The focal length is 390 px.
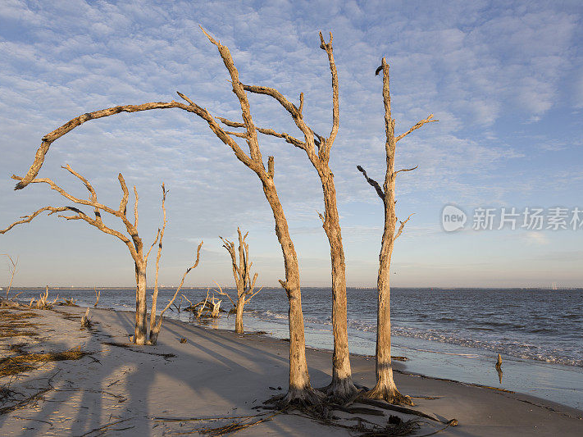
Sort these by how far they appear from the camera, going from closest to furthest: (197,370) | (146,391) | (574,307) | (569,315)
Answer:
(146,391), (197,370), (569,315), (574,307)

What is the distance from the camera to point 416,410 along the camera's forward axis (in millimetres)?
7694

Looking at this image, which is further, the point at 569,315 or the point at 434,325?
the point at 569,315

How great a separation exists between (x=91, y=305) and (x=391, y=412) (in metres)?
52.3

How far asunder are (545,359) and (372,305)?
47.5 metres

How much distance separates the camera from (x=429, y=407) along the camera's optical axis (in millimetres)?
8278

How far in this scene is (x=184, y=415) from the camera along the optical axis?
280 inches

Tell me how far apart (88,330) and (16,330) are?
2.85 m

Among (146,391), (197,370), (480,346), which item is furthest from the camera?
(480,346)

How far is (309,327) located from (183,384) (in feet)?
68.9

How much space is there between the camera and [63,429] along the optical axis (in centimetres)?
599

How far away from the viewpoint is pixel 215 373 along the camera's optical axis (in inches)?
448

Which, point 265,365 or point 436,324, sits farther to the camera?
point 436,324

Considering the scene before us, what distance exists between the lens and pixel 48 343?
13.1m

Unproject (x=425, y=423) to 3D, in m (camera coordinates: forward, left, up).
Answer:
(7.09, -2.47, -3.78)

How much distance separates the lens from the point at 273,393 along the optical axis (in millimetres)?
8913

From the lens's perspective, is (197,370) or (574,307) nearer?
(197,370)

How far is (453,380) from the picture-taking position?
12222mm

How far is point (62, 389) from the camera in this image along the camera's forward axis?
7.94 m

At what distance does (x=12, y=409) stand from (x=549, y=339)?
26726mm

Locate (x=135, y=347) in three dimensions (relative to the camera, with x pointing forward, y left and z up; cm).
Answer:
(1380, 554, -458)

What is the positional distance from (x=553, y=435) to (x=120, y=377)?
9525 millimetres

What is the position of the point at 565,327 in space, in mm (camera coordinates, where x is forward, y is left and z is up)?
(29718, -21283, -8466)
